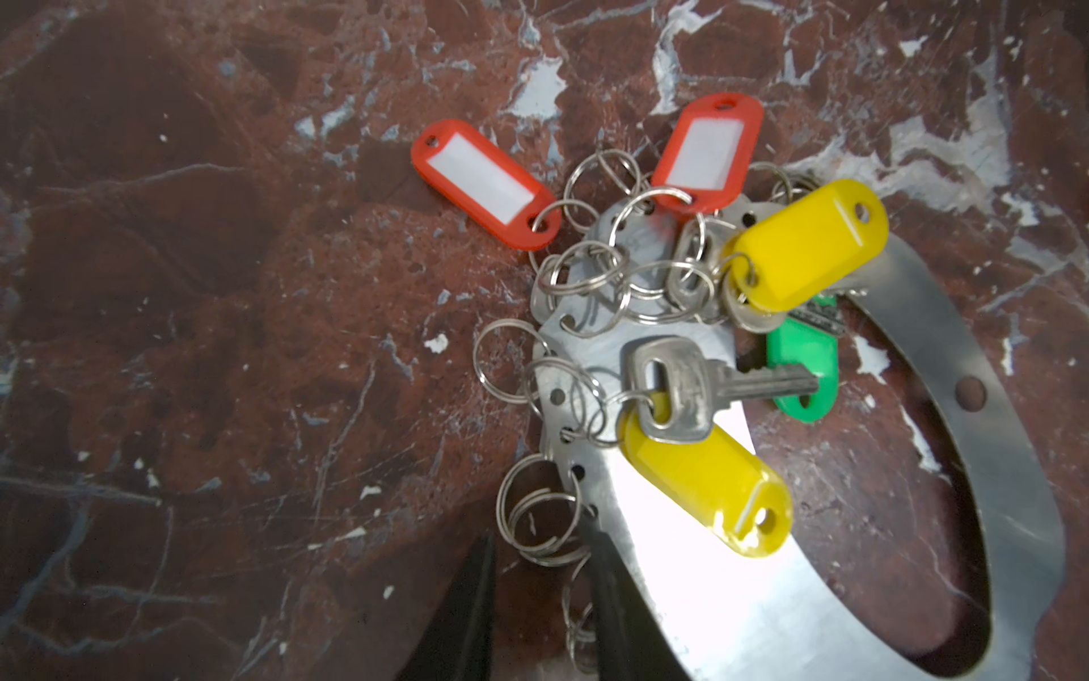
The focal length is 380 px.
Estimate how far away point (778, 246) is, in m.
0.10
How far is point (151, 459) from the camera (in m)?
0.11
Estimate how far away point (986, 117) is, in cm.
11.9
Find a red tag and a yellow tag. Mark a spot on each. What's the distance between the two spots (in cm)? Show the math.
Red tag: at (459, 162), depth ≈ 10.9 cm
Yellow tag: at (826, 235), depth ≈ 10.0 cm
Gap across the image ≈ 10.0 cm
Depth gap = 10.9 - 10.0 = 0.9 cm
Total distance = sqrt(gap across the image^2 + depth gap^2) = sqrt(10.0^2 + 0.9^2) = 10.0 cm
